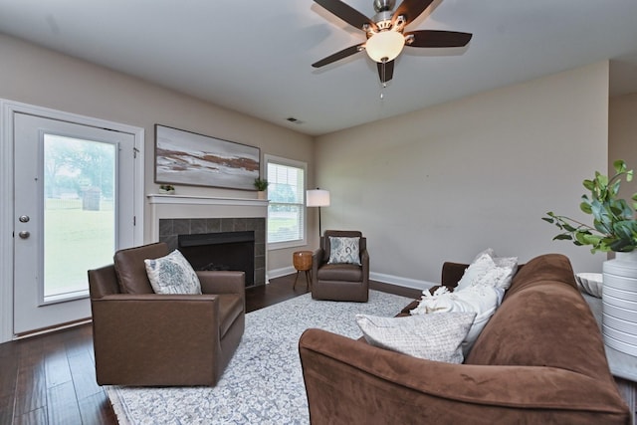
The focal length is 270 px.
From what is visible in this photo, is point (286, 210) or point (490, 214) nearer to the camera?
point (490, 214)

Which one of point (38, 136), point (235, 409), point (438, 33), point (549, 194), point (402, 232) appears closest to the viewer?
point (235, 409)

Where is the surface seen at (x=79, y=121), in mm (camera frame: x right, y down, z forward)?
(-2454, -929, 2723)

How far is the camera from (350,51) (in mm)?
2066

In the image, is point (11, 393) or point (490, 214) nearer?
point (11, 393)

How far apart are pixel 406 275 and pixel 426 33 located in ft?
10.7

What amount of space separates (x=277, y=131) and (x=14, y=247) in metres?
3.59

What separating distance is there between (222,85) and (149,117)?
98 centimetres

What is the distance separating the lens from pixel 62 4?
2012mm

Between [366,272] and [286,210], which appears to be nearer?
[366,272]

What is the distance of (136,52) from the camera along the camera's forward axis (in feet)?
8.59

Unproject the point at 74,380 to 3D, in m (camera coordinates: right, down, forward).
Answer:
(-1.69, 1.16, 1.83)

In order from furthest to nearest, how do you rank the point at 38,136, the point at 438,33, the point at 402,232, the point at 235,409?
the point at 402,232 → the point at 38,136 → the point at 438,33 → the point at 235,409

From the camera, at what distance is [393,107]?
3977 mm

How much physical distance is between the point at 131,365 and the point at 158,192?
7.28ft

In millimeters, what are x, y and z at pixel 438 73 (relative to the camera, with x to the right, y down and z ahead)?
(1344, -1562, 2977)

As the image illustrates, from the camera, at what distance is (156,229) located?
3201mm

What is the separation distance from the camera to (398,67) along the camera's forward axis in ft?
9.43

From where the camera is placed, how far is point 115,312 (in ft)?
5.34

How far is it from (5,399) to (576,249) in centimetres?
495

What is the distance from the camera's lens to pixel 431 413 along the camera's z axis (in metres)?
0.64

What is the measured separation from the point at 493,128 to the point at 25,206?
5.15m

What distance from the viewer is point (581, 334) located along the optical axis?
70cm
